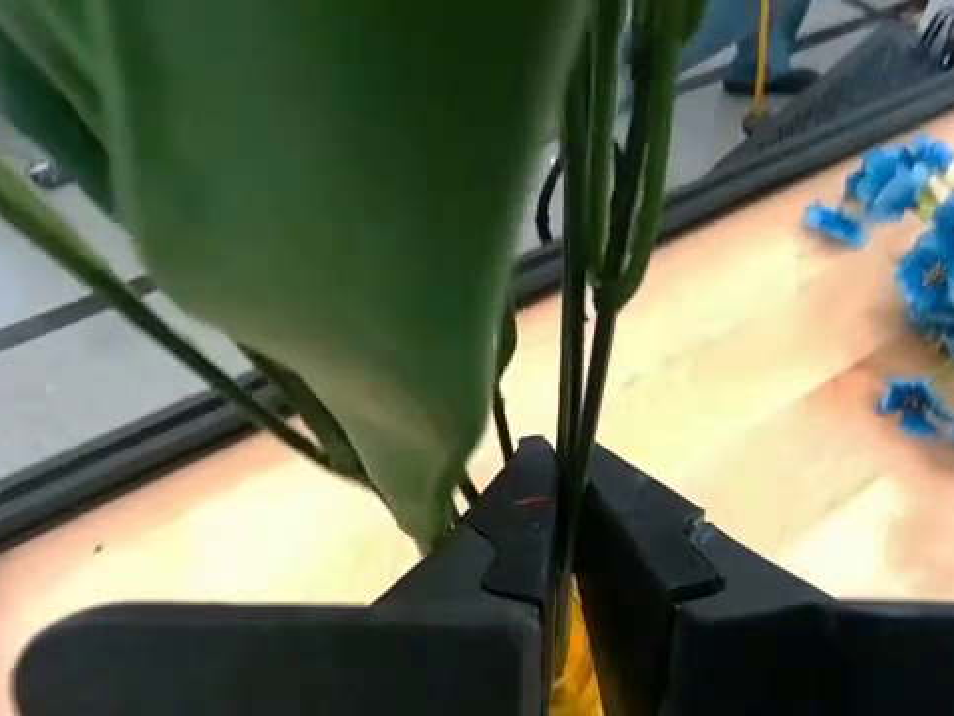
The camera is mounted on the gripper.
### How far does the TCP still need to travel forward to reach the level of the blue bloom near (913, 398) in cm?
roughly 17.4 cm

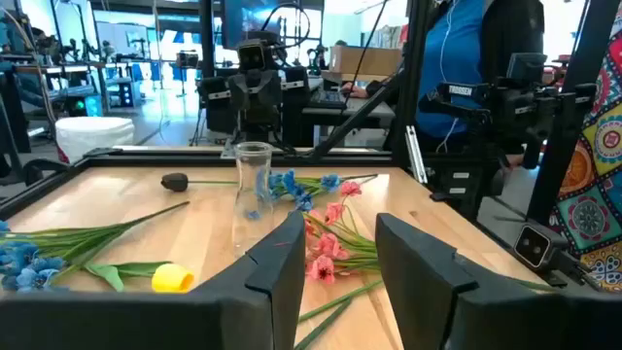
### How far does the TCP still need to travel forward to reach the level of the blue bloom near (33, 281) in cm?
roughly 14.2 cm

